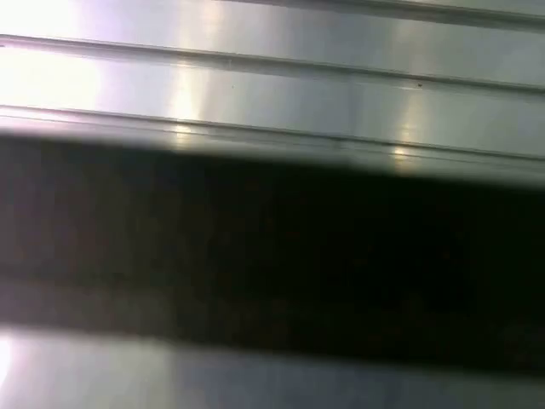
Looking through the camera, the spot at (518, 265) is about 178mm away.
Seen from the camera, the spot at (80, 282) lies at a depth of 177mm.
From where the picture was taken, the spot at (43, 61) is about 181mm away.
